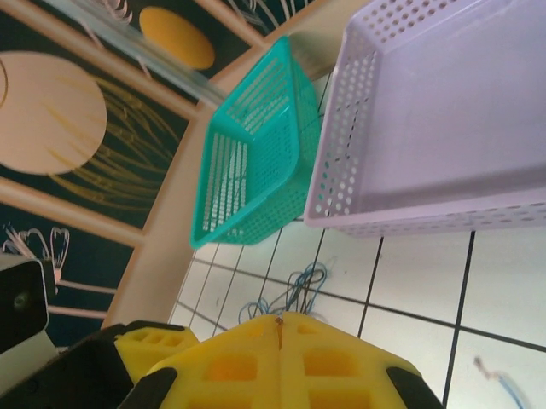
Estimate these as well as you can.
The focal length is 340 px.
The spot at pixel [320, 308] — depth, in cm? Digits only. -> 42.5
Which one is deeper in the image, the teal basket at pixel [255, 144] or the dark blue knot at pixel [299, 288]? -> teal basket
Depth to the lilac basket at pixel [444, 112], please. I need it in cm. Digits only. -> 39.2
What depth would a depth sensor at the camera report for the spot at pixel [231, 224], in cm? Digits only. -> 47.3
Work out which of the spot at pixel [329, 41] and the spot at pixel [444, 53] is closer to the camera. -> spot at pixel [444, 53]
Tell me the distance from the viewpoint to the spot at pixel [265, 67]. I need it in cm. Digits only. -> 64.9
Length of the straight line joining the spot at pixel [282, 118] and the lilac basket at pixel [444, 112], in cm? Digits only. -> 36.4
